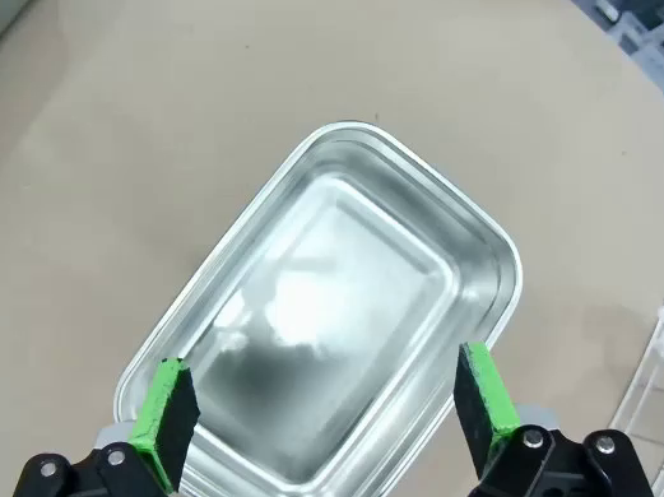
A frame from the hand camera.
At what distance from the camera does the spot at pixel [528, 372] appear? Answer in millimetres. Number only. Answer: 269
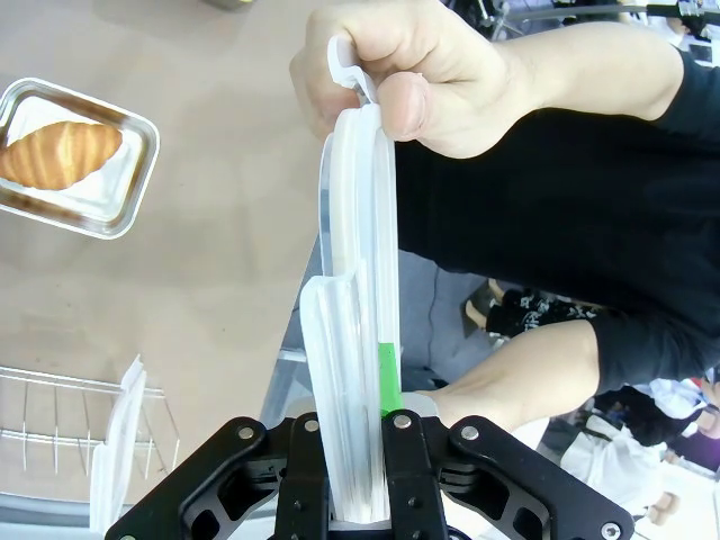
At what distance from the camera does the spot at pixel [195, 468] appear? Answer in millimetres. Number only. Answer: 83
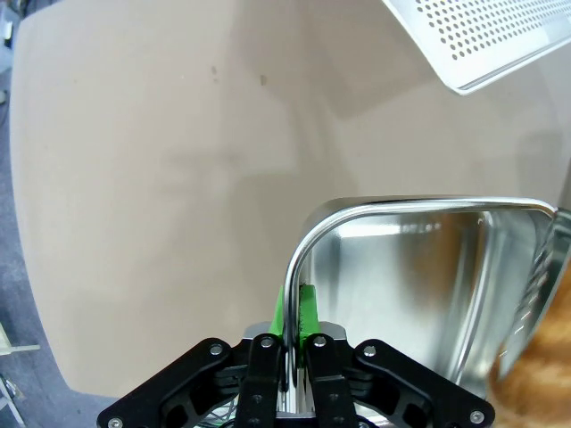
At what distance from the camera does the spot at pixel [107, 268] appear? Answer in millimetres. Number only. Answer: 367
